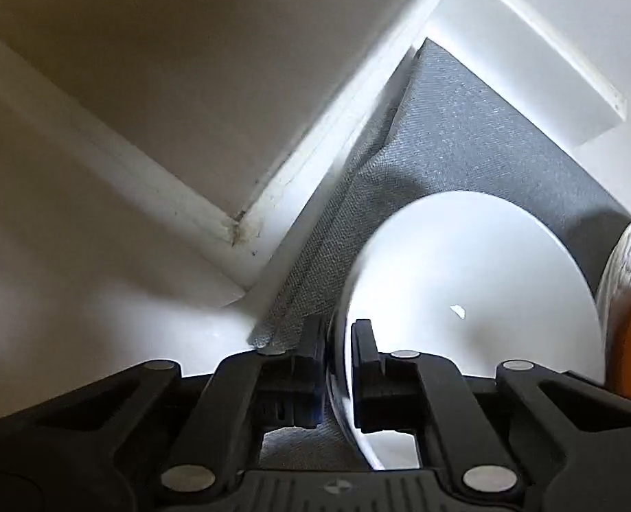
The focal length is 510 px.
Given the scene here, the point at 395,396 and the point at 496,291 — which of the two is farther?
the point at 496,291

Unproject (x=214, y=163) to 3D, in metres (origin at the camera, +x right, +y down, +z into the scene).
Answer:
(-0.026, -0.023, 0.127)

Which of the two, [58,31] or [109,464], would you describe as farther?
[58,31]

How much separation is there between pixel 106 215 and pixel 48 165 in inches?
1.11

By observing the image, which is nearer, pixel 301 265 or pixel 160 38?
pixel 160 38

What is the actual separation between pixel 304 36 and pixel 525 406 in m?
0.072

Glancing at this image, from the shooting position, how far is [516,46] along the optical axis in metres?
0.276

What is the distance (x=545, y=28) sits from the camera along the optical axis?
0.265 meters

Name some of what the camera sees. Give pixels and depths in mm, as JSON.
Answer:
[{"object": "grey mat", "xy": [469, 134], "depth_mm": 264}, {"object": "white bowl", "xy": [483, 272], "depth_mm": 190}]

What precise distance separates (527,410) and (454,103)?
8.60 inches

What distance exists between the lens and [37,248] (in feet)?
0.581

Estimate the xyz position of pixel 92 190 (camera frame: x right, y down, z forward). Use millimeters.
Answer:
(-73, -20, 154)

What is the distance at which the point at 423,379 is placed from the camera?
95 millimetres

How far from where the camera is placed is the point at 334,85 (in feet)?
0.283

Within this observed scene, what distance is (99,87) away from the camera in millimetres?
124

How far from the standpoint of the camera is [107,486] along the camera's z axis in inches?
2.36

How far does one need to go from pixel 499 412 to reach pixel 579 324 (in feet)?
0.379

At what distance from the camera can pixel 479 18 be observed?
0.271 m
